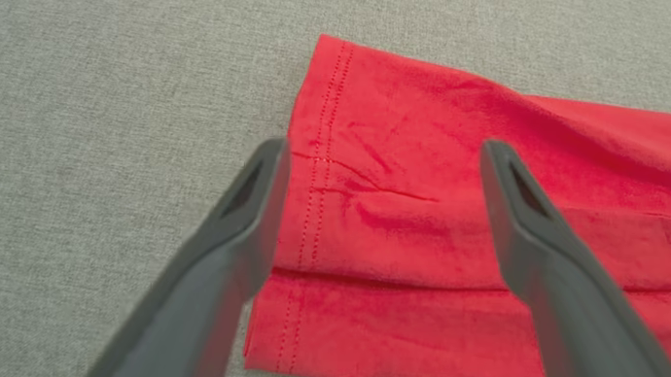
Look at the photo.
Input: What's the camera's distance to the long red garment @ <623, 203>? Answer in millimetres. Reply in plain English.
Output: Along the camera's viewing axis, the long red garment @ <623, 203> is 206 millimetres out.
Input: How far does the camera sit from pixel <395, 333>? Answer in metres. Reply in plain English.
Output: Measured from the camera, pixel <395, 333> is 0.184 metres away.
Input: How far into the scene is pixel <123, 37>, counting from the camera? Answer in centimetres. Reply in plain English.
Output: Along the camera's viewing axis, pixel <123, 37> is 22.8 centimetres out.
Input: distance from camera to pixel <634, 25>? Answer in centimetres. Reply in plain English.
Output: From where the picture was taken, pixel <634, 25> is about 28.1 centimetres away.
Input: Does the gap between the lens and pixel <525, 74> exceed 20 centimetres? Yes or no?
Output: yes
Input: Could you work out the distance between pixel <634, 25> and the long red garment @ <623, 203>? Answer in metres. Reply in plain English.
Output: The distance of pixel <634, 25> from the long red garment @ <623, 203> is about 0.148 metres.
